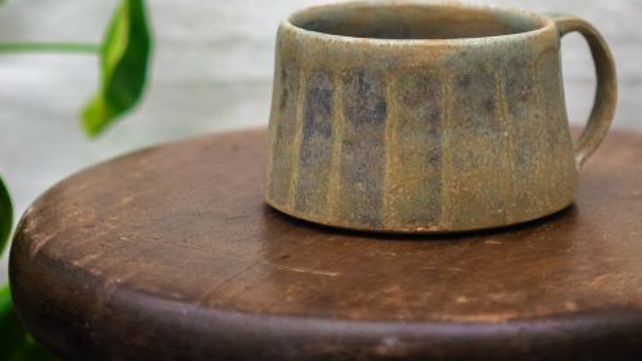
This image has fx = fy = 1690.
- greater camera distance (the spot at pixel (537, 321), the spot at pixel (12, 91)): The spot at pixel (12, 91)
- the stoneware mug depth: 56 cm
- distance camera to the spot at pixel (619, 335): 51 cm
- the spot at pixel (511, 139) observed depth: 57 cm
